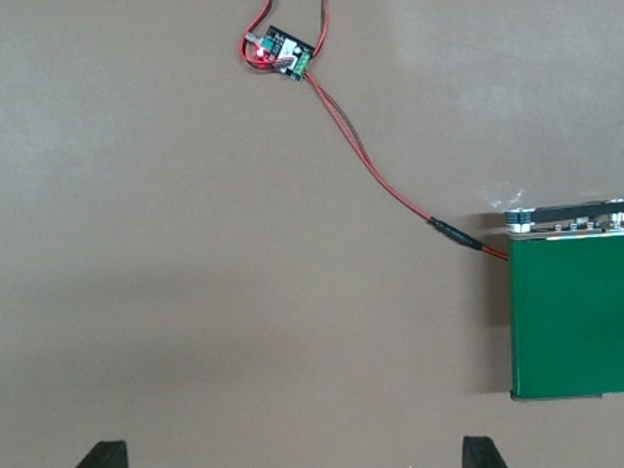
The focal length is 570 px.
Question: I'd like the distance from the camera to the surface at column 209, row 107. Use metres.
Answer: around 0.564 metres

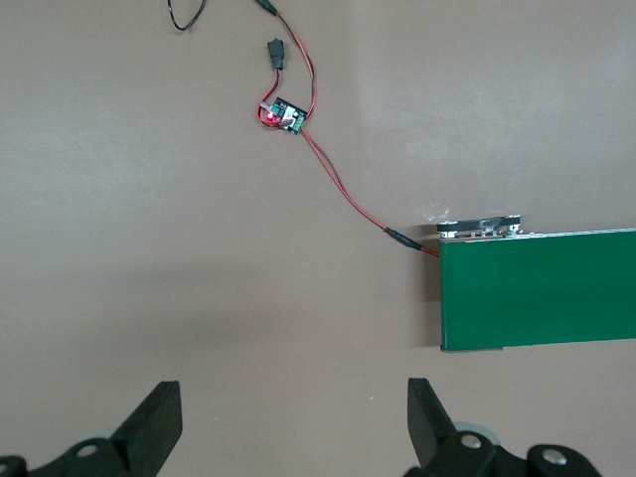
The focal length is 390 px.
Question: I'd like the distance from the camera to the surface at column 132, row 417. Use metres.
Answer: around 0.121 metres

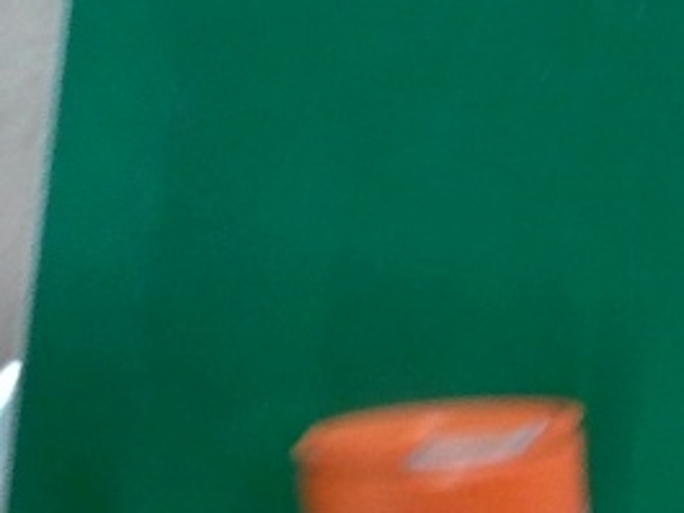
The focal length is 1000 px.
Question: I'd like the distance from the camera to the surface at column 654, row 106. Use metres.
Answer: around 0.186 metres

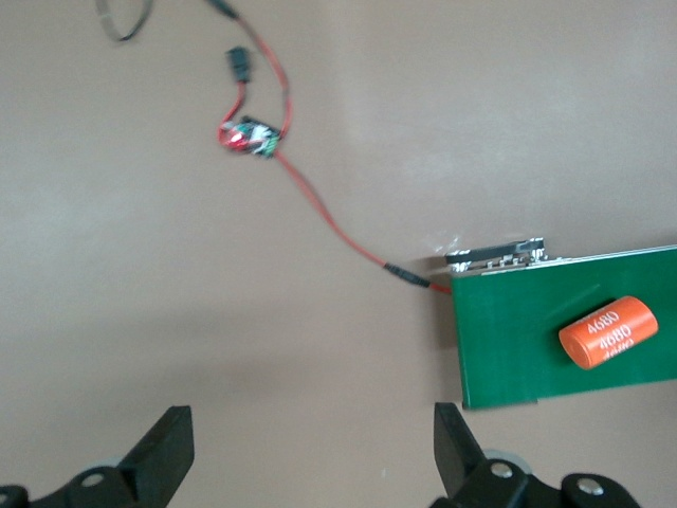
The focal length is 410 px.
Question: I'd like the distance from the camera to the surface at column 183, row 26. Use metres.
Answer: around 0.473 metres

